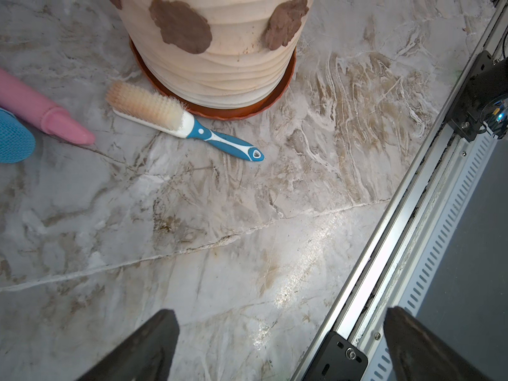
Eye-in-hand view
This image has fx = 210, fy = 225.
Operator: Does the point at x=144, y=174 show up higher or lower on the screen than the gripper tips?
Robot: In the image, the point at x=144, y=174 appears higher than the gripper tips.
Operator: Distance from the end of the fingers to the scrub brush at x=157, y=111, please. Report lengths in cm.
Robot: Approximately 25.9 cm.
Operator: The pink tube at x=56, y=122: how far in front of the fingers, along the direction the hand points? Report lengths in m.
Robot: 0.176 m from the fingertips.
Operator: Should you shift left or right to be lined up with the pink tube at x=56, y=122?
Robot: Left, as far as I can tell.
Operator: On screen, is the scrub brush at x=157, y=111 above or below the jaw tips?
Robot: In the picture, the scrub brush at x=157, y=111 is above the jaw tips.
